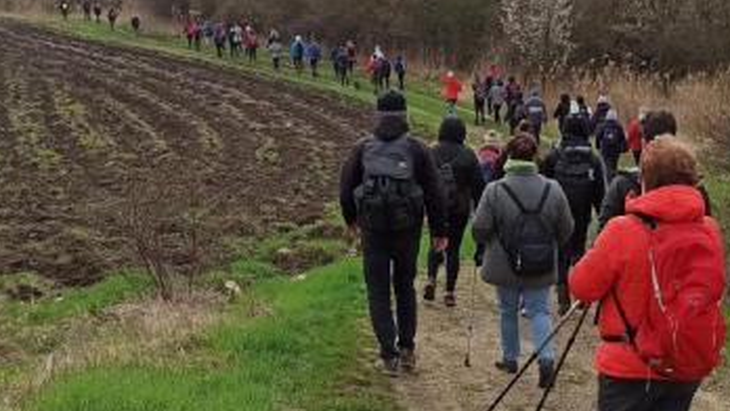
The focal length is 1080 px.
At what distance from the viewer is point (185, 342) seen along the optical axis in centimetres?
868

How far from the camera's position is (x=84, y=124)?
88.5ft

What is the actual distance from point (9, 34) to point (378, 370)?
174 feet

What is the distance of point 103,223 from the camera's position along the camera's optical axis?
16.9m

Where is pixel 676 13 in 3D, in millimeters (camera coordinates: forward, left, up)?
(32604, -9560, 5890)

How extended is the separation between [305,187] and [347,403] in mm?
13178

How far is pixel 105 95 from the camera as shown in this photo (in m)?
32.9

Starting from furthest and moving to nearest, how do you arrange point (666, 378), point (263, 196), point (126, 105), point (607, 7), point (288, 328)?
point (607, 7) > point (126, 105) > point (263, 196) > point (288, 328) > point (666, 378)

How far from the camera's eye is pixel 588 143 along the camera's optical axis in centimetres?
962

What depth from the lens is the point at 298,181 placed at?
2084 centimetres

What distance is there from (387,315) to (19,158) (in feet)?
52.5

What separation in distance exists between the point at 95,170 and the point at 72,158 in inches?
59.9

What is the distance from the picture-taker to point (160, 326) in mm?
9675

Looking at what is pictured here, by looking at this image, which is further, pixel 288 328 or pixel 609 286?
pixel 288 328

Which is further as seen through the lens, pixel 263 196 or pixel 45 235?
pixel 263 196

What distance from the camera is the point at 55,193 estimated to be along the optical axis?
1904 centimetres

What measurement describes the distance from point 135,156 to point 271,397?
1642 cm

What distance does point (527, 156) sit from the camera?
24.9ft

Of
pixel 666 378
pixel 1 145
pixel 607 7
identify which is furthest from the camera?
pixel 607 7

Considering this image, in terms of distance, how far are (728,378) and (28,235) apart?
10.8 m

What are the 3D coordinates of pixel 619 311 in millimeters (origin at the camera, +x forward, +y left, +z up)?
(4675, -1113, -462)

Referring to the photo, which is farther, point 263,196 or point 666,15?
point 666,15

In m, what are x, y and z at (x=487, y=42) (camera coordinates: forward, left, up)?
(44.79, -5.13, 6.79)
